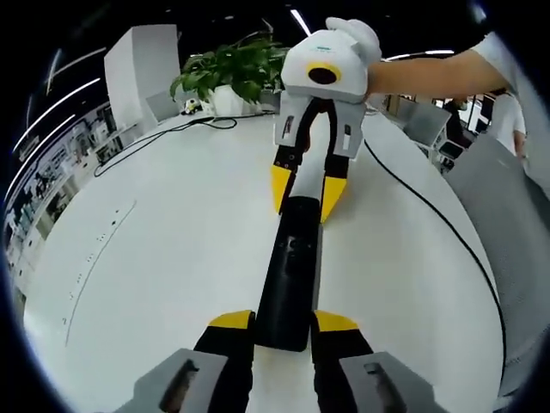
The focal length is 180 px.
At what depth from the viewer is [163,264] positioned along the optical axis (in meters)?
0.162

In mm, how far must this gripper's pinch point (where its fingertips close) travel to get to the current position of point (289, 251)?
36

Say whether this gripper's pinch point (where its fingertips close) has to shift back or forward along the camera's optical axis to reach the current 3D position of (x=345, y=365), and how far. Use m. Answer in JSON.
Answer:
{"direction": "back", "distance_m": 0.076}

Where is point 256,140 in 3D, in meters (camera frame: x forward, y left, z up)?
(0.364, 0.062, 0.174)

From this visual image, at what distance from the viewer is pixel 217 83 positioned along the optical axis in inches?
14.86

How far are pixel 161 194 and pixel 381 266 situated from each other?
1.058 ft

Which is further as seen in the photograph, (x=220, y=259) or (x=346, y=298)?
(x=220, y=259)

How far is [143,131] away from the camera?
1.806m

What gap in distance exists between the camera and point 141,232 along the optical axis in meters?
0.194

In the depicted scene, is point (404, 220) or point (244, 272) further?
point (404, 220)

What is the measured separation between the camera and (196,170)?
0.951 ft

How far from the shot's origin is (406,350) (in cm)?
9.6

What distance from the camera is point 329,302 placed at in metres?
0.135

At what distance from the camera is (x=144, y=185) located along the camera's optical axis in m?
0.278

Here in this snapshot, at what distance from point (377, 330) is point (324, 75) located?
20.5cm

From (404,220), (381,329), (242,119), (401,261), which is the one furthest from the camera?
(242,119)

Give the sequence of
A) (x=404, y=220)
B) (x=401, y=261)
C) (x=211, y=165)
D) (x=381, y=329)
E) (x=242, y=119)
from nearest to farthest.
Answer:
1. (x=381, y=329)
2. (x=401, y=261)
3. (x=404, y=220)
4. (x=211, y=165)
5. (x=242, y=119)

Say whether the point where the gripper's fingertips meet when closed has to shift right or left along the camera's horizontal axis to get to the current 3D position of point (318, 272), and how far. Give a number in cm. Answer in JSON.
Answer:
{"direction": "right", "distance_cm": 3.1}

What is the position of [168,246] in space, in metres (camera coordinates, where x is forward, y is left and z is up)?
(0.178, 0.135, -0.029)

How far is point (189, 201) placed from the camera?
0.757 ft

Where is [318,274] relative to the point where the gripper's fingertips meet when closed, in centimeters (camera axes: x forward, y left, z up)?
(2.6, -3.1, 0.5)

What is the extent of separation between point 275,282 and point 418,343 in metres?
0.139

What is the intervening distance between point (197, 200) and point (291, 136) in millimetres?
156

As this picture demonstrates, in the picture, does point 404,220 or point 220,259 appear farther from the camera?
point 404,220

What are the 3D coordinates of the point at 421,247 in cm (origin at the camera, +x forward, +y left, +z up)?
(16.3, -15.5, -3.0)

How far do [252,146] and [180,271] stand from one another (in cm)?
27.6

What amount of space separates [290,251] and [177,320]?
12.0cm
